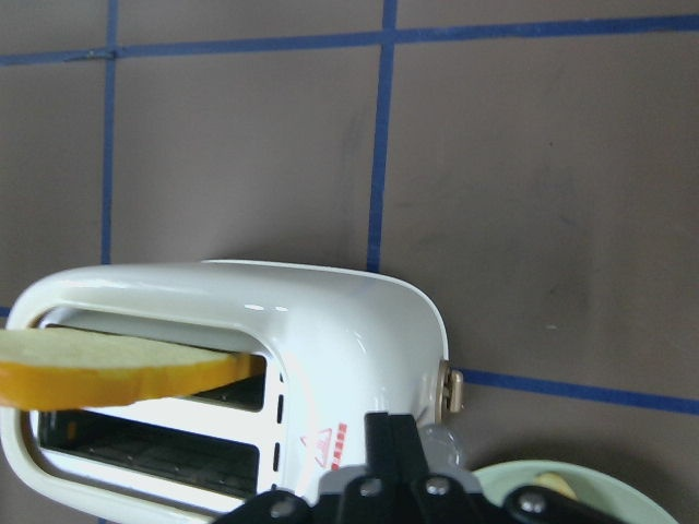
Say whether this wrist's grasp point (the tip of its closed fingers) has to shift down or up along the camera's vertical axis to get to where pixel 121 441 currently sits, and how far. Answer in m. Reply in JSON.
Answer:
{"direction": "down", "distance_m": 0.045}

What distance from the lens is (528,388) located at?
0.348m

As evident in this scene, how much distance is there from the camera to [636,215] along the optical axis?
321 mm

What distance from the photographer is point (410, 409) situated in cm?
23.2

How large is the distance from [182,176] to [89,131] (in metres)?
0.104

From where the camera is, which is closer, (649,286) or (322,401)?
(322,401)

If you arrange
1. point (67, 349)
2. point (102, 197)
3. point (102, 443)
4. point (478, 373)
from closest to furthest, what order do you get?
point (67, 349) → point (102, 443) → point (478, 373) → point (102, 197)

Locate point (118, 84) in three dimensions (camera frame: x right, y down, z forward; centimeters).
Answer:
(-20.3, -14.9, 43.0)

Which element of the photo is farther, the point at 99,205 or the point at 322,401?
the point at 99,205

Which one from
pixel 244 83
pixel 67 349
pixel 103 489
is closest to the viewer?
pixel 67 349

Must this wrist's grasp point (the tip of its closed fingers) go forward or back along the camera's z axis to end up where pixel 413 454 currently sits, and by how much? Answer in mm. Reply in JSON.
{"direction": "back", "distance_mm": 29}

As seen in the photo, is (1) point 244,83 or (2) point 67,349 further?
(1) point 244,83

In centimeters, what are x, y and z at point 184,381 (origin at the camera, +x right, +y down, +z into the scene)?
(-7.0, 5.0, 20.5)

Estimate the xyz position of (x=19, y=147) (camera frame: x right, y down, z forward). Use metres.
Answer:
(-0.314, -0.103, 0.468)

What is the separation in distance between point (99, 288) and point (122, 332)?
25mm

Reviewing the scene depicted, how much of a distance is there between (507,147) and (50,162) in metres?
0.398

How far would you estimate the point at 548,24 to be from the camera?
32.8 centimetres

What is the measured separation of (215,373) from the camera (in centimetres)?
22.4

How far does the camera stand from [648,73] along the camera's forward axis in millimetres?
313

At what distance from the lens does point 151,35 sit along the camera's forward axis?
0.417 m

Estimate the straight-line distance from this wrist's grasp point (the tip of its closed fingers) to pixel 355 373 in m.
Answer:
0.055

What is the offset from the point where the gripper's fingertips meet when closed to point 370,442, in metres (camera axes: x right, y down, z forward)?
(-0.007, -0.009, -0.021)

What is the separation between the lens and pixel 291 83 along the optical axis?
0.383m

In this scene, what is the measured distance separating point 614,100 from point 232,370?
28.2cm

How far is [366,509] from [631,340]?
0.929ft

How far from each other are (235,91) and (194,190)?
0.087 m

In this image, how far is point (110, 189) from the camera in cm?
44.0
